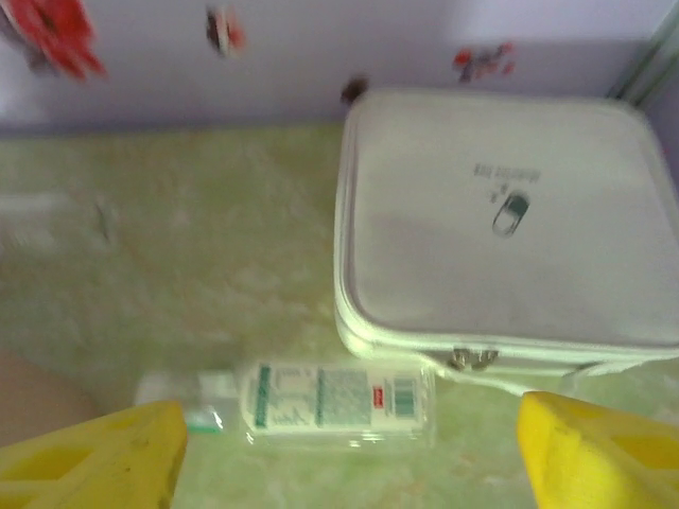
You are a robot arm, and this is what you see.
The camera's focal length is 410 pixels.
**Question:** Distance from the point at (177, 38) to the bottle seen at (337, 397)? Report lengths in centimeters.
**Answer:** 36 cm

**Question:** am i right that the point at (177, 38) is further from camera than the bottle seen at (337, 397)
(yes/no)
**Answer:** Yes

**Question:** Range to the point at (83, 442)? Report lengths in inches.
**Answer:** 3 in

